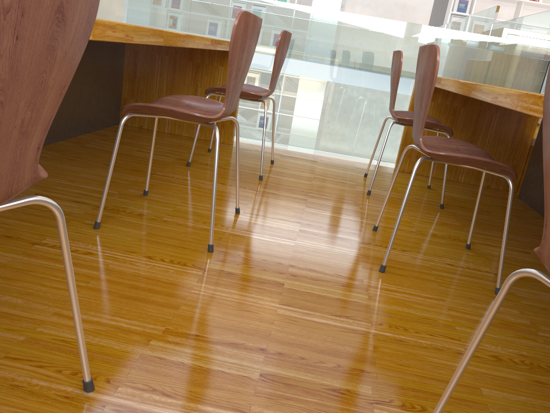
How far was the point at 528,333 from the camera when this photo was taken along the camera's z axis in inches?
54.0

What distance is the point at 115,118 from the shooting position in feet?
10.4

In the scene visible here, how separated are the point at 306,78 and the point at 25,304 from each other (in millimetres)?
2412

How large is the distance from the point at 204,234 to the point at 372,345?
710mm

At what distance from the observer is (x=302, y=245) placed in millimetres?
1730

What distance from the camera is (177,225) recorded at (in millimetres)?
1721

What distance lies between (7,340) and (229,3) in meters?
7.41

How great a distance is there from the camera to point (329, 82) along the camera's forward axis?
10.4 ft

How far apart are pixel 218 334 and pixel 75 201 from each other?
0.92 metres

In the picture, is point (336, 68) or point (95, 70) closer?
point (95, 70)

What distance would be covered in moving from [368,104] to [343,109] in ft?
0.50

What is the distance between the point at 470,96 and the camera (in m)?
1.75

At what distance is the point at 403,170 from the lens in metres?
3.26

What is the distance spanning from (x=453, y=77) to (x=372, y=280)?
2.05m

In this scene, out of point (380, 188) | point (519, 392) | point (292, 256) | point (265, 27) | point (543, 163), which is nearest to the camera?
point (543, 163)

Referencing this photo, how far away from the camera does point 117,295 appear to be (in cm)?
122

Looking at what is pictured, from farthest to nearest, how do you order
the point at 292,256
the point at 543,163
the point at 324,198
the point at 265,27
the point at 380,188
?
the point at 265,27 > the point at 380,188 > the point at 324,198 > the point at 292,256 > the point at 543,163

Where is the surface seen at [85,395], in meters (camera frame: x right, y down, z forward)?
(-0.32, 0.32, 0.88)

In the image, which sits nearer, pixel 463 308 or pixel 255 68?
pixel 463 308

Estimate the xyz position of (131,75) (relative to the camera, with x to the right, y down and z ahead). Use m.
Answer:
(-0.87, -0.80, 3.16)

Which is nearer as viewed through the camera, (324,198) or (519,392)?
(519,392)

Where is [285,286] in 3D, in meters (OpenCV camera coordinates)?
(0.03, 0.22, 1.41)

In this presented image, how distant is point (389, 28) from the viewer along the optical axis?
24.5ft
